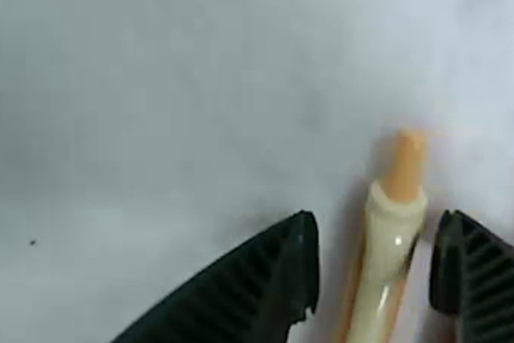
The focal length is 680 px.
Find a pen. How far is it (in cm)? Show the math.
Pixel: (396, 203)
Edge pixels: (345, 311), (393, 323)
Apparent size = √((393 - 345)² + (323 - 311)²) = 49 px
Actual size ≈ 1.0 cm
Depth = focal length · actual size / apparent size = 680 · 1.0 / 49 = 13.9 cm
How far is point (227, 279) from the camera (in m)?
0.11
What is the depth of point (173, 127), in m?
0.13
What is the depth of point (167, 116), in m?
0.13
